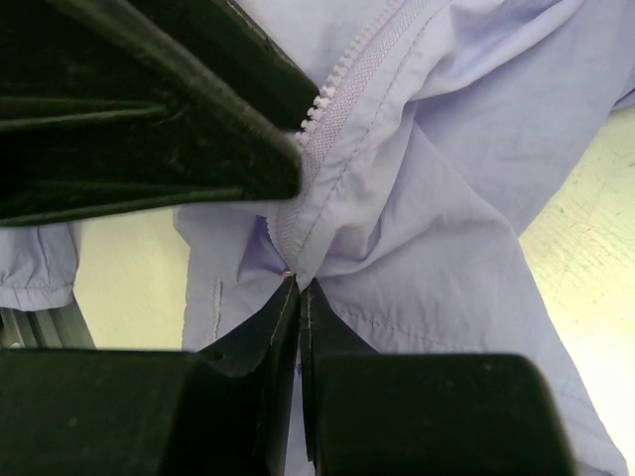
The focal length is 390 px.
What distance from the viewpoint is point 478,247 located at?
6.68 inches

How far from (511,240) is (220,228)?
129 mm

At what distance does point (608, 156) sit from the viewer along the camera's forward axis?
0.19 metres

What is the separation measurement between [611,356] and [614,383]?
0.036ft

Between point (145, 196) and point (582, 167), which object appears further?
point (582, 167)

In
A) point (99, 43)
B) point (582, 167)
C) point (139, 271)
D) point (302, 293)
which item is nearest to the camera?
point (99, 43)

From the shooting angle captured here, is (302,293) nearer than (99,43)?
No

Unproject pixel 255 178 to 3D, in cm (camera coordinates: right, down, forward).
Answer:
(-1.6, -1.6, 9.8)

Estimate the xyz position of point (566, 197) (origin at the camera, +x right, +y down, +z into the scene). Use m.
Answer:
(0.120, -0.022, 0.187)

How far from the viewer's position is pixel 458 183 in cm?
16.1

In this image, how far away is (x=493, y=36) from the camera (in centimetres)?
15.7

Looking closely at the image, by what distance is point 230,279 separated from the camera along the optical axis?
0.19 meters

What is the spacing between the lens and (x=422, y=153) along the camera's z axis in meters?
0.16

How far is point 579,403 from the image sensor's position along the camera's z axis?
161mm

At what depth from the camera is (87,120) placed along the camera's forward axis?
0.09m

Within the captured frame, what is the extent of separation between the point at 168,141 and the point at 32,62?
0.03 meters

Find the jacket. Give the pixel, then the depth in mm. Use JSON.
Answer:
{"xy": [445, 179], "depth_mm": 160}
